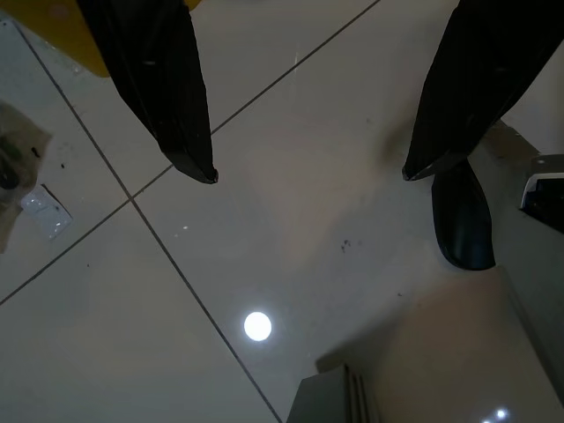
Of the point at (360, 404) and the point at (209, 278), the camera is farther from the point at (209, 278).
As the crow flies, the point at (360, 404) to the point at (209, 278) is 21 centimetres.
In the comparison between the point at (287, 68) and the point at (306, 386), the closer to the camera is the point at (306, 386).
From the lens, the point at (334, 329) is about 39 centimetres away.
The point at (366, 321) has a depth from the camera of 39 centimetres.
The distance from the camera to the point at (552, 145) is 36 centimetres.
